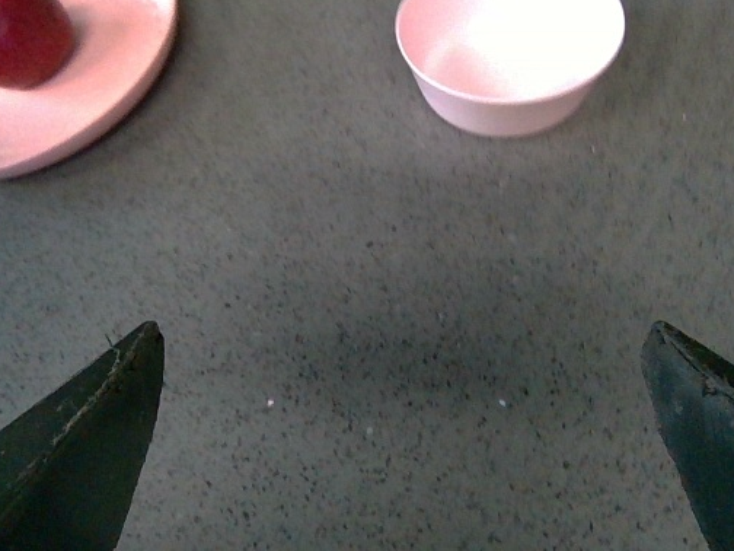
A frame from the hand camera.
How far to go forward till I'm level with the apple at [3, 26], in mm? 298 millimeters ahead.
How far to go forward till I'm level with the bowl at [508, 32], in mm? 298 millimeters ahead.
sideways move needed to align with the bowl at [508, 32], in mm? Approximately 88 millimeters to the right.
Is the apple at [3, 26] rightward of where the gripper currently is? no
